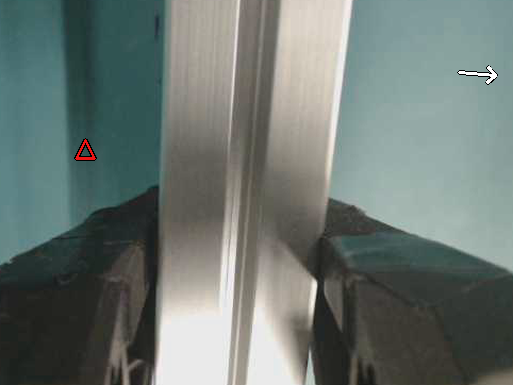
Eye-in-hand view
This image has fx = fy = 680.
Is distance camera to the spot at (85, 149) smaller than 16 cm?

No

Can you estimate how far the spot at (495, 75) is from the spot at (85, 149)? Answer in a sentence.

In the real scene, the spot at (85, 149) and the spot at (495, 75) are separated by 13.1 cm, point to point.

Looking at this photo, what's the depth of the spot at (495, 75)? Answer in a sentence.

Measured from the camera, the spot at (495, 75) is 21.1 cm away.

